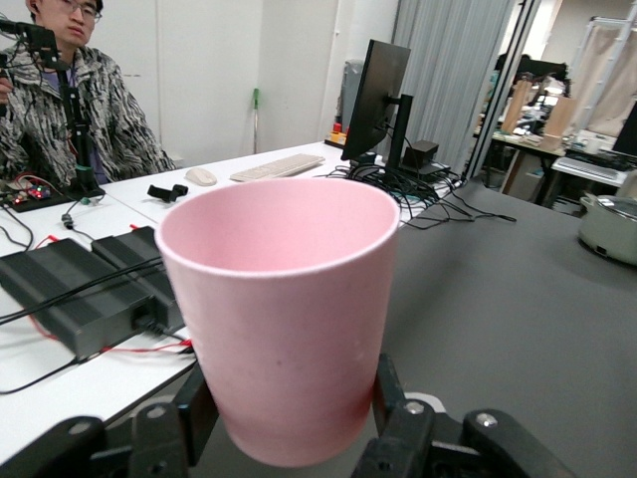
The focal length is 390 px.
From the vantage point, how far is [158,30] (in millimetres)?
2035

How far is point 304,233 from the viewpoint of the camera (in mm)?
152

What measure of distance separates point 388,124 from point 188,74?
1521mm

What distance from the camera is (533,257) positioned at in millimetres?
1048

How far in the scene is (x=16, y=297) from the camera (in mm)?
566

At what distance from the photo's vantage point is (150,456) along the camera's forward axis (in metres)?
0.087

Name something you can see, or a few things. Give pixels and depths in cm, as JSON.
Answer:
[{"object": "pink cup", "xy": [284, 319], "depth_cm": 9.2}]

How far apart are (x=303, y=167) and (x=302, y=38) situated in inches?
56.23

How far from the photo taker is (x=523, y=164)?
2845 mm

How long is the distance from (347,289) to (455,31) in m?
2.738

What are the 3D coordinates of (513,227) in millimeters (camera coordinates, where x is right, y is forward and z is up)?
(611, 1225, 50)

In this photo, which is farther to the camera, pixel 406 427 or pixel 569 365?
pixel 569 365

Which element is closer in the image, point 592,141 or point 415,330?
point 415,330

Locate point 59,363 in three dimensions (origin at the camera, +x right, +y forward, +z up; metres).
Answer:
(-0.359, 0.523, -0.165)

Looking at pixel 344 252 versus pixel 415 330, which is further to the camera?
pixel 415 330

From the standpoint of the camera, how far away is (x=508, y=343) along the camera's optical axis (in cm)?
70.4

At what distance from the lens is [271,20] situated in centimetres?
252.4

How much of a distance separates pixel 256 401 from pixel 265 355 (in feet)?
0.075
